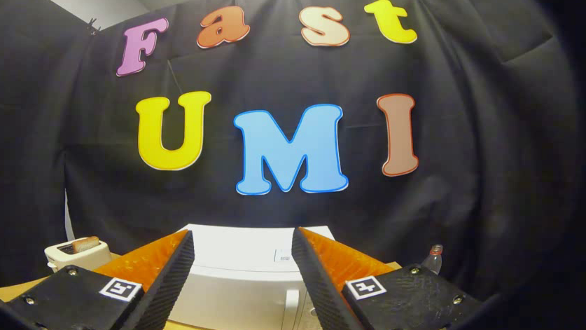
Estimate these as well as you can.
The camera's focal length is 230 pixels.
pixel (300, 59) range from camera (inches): 27.1
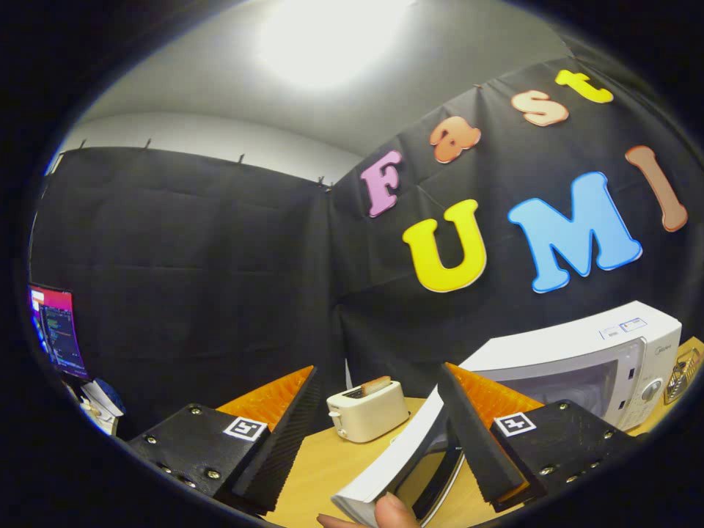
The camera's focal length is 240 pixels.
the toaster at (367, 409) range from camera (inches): 18.3
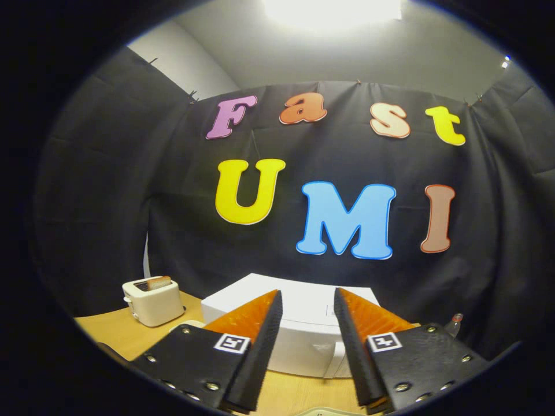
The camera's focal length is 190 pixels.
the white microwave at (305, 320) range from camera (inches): 12.3
